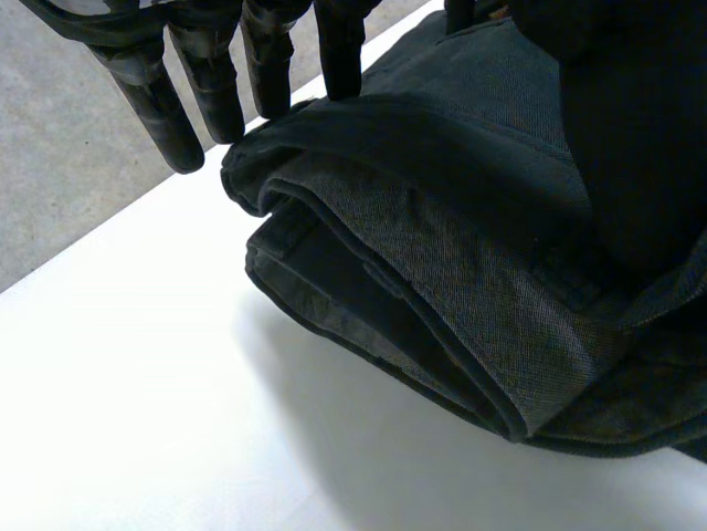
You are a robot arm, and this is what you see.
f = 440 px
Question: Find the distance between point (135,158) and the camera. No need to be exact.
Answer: roughly 56 cm

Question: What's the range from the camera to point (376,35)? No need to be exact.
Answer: roughly 69 cm

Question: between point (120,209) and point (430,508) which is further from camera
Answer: point (120,209)

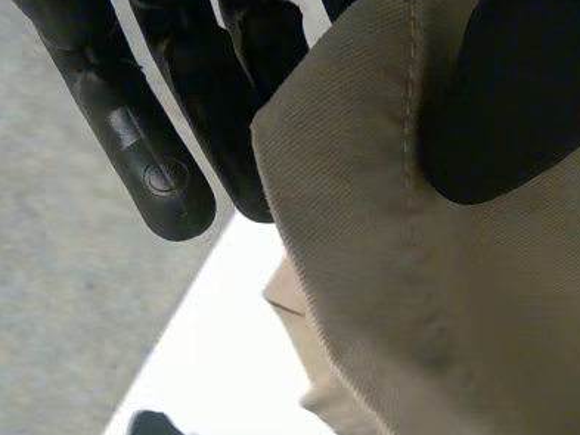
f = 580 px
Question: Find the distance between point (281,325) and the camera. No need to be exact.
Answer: roughly 45 cm

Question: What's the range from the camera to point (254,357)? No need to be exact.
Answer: roughly 46 cm

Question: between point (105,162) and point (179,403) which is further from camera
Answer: point (105,162)

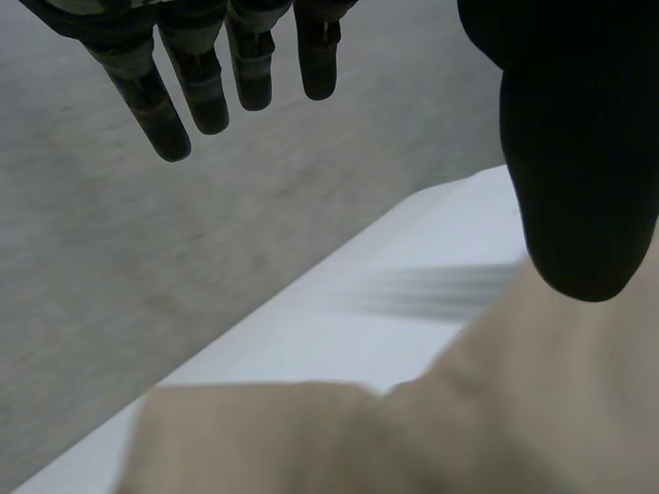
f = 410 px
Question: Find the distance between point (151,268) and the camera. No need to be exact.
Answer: roughly 65 cm

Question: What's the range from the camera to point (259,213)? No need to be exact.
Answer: roughly 76 cm

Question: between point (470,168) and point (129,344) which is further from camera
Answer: point (470,168)

